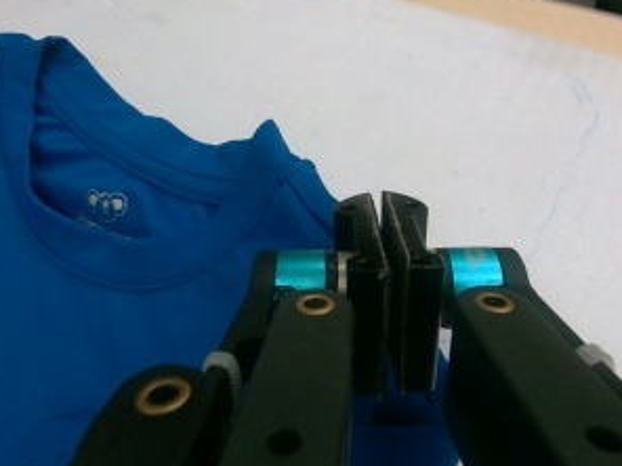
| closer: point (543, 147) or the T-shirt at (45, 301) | T-shirt at (45, 301) |
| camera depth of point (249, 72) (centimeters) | 26.7 |
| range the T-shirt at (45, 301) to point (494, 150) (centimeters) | 20.1 |
